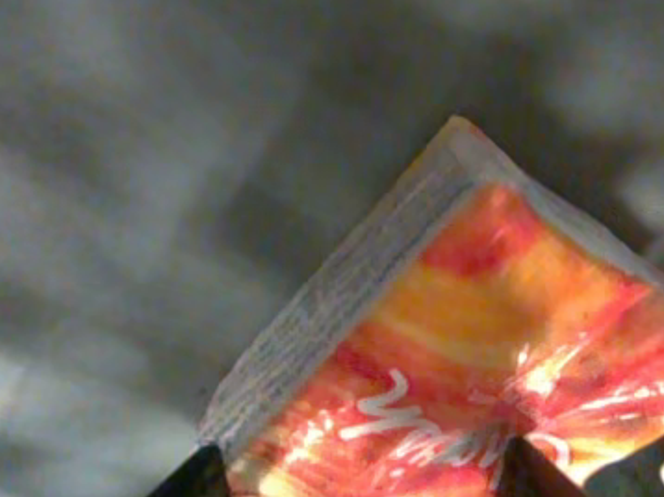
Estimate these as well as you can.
What's the distance from the claw tips to the glossy foil snack pouch at (481,331)? 3.3 cm
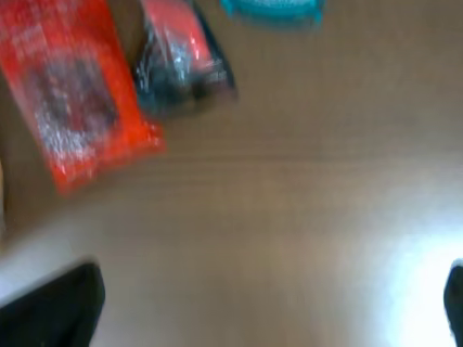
What's the distance from the claw tips to the packet at (44,25)? 27.0 cm
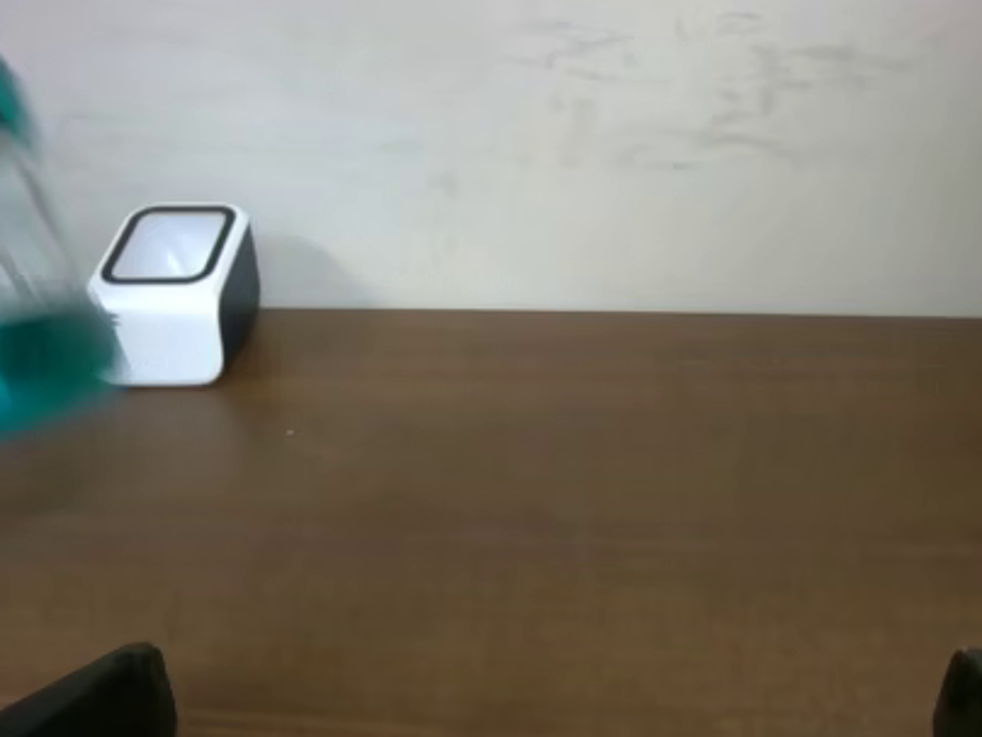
What's the distance from the claw tips to the blue bottle? 26.1 cm
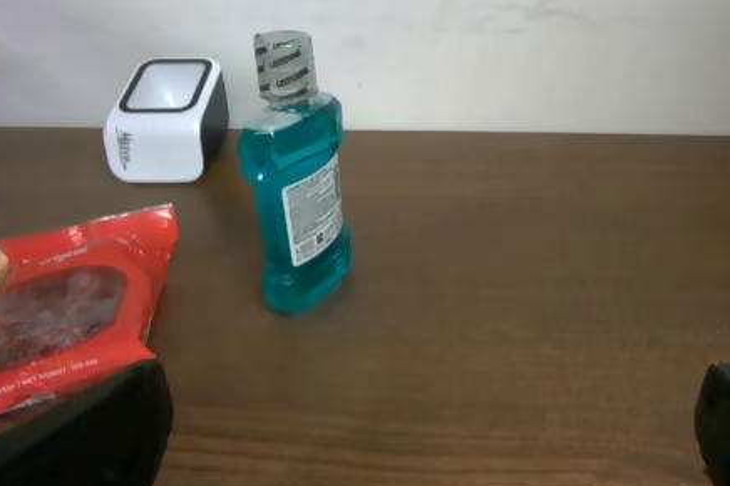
What's the distance from the claw tips to the blue bottle? 22.9 cm
